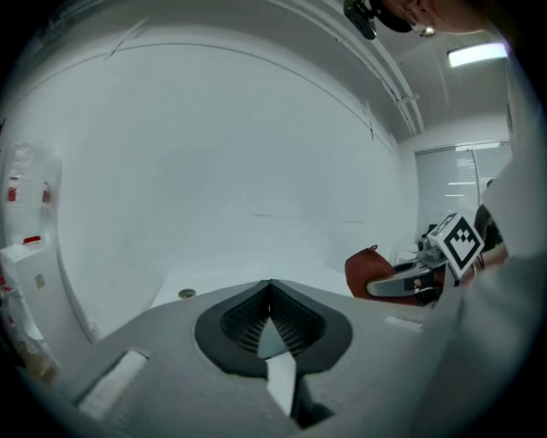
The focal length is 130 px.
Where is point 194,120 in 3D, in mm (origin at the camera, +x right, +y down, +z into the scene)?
(-362, -453, 459)

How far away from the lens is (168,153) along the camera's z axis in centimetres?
43.0

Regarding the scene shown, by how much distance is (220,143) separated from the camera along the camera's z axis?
519 mm

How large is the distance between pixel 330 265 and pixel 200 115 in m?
1.185

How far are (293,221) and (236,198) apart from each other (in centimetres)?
32.6

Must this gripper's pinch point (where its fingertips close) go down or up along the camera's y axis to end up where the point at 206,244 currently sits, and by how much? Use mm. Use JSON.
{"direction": "down", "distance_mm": 62}

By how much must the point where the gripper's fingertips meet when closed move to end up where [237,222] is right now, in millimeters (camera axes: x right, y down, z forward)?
(-168, -30, 460)

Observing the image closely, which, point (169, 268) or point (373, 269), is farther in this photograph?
point (169, 268)

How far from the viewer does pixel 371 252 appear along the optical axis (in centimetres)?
19.0

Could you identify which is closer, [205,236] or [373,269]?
[373,269]

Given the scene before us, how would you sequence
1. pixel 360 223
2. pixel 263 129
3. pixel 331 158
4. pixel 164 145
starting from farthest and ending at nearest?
pixel 360 223 > pixel 331 158 > pixel 263 129 > pixel 164 145

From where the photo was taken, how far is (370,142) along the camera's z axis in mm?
1088

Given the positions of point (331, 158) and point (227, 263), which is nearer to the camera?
point (227, 263)

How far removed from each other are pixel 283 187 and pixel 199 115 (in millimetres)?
554

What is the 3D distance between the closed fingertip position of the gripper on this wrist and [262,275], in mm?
570

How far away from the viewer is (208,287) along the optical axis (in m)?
0.449

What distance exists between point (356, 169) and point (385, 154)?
0.928m

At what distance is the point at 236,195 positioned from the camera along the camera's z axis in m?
0.563

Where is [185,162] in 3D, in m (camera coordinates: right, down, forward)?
(-0.373, -0.233, 0.464)

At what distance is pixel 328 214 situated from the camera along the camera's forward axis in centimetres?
80.8

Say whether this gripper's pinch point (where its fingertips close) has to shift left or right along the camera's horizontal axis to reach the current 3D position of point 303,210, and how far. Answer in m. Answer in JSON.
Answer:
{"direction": "right", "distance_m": 0.169}

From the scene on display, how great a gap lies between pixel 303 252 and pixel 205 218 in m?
0.557

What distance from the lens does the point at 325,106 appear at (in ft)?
2.589

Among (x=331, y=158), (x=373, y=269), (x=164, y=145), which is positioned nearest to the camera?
(x=373, y=269)

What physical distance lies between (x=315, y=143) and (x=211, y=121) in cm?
62.4

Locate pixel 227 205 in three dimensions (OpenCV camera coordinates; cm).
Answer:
(-19.8, -5.3, 55.0)

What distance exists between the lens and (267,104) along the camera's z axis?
1.973 feet
